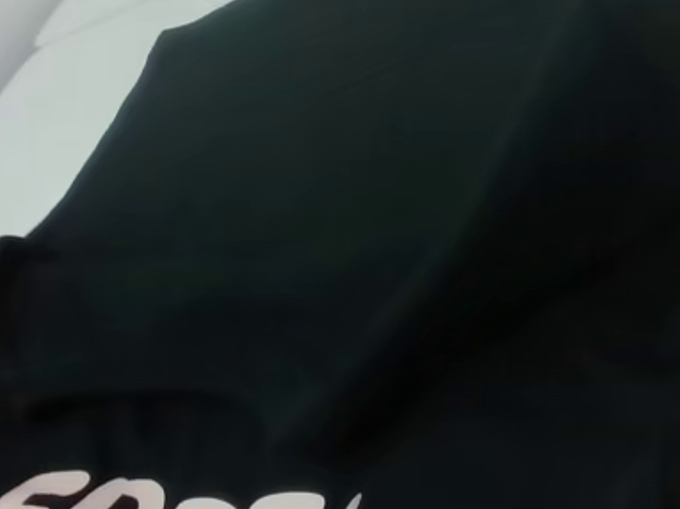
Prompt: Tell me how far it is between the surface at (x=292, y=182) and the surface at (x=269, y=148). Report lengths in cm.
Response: about 3.9 cm

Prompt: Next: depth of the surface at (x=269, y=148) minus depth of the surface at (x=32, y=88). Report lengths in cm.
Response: about -40.3 cm

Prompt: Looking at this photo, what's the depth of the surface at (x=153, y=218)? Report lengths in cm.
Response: about 54.9 cm

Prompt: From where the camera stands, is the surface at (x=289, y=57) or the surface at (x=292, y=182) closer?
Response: the surface at (x=292, y=182)

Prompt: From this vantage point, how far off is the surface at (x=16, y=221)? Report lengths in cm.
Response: about 71.6 cm

